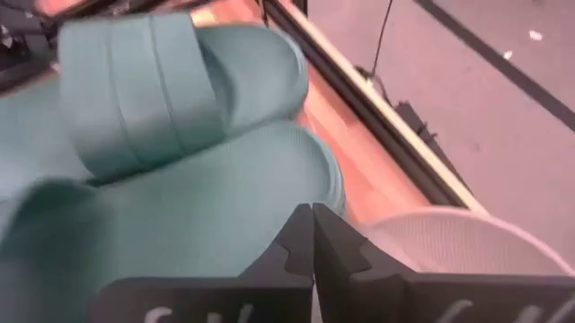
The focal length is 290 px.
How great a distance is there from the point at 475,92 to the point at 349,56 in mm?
586

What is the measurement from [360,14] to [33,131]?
1.629 meters

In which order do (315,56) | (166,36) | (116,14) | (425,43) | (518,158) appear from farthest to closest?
(425,43) > (518,158) > (116,14) > (315,56) > (166,36)

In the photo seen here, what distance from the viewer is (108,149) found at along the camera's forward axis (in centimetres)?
14.9

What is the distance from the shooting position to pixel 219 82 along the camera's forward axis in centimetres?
17.8

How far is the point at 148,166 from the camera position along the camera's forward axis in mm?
162

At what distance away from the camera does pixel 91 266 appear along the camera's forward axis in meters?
0.140

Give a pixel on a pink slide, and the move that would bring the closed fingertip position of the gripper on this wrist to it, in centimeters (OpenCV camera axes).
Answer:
[467, 242], offset (7.9, 2.0, 3.3)

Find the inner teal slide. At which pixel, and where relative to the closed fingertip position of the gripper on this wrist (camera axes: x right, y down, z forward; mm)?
[180, 223], offset (-63, 12, 37)

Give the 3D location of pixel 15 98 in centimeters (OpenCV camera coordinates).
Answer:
(-18.7, -4.6, 20.0)

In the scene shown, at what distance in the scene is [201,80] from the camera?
0.156 meters

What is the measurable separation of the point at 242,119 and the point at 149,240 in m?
0.080

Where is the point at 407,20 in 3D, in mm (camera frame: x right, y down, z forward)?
(619, -729, 1459)

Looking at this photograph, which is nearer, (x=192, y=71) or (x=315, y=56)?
(x=192, y=71)

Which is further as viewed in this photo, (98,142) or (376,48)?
(376,48)

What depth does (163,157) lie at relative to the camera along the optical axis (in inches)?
6.31

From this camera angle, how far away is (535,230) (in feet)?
3.386

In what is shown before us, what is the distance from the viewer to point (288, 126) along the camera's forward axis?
0.487 ft

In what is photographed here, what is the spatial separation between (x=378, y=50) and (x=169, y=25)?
1427mm
